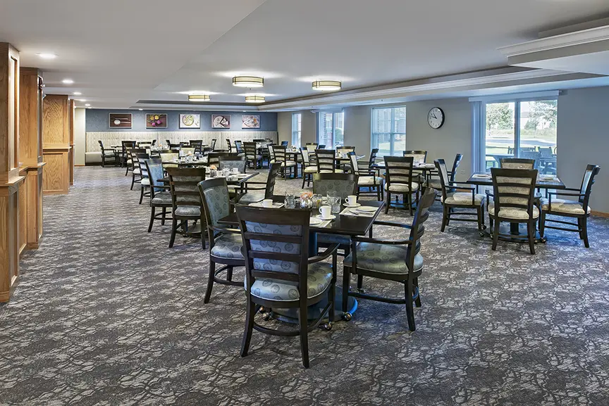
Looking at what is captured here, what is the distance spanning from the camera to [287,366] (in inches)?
106

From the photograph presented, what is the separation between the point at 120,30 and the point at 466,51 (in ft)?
15.0

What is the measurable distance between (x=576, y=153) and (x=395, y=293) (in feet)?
20.3

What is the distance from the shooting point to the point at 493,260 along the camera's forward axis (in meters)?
4.92

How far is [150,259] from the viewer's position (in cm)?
493

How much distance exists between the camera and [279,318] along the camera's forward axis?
3.27 metres

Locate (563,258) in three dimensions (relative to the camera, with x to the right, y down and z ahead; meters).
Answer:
(2.66, 0.57, 4.98)

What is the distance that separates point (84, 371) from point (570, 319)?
314cm

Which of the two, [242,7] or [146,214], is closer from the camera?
[242,7]

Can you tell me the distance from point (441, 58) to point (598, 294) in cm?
435

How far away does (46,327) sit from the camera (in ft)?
10.5

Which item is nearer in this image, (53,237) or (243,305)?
(243,305)

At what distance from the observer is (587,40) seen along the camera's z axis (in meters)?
4.70

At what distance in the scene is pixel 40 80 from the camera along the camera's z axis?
6.16 meters

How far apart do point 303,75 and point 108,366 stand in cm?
744

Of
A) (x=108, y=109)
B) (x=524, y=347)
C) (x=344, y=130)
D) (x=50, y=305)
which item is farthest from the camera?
(x=108, y=109)

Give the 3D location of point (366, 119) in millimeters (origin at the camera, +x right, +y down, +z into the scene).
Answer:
(1799, -2426, 14172)

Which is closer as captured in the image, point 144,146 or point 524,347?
point 524,347

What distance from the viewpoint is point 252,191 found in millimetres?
9438

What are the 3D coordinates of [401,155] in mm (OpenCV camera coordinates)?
(2598, -1285, 13023)

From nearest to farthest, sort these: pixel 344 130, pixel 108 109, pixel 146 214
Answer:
pixel 146 214 < pixel 344 130 < pixel 108 109

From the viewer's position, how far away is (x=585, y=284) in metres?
4.13

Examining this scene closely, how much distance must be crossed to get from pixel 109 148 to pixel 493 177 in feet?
54.4
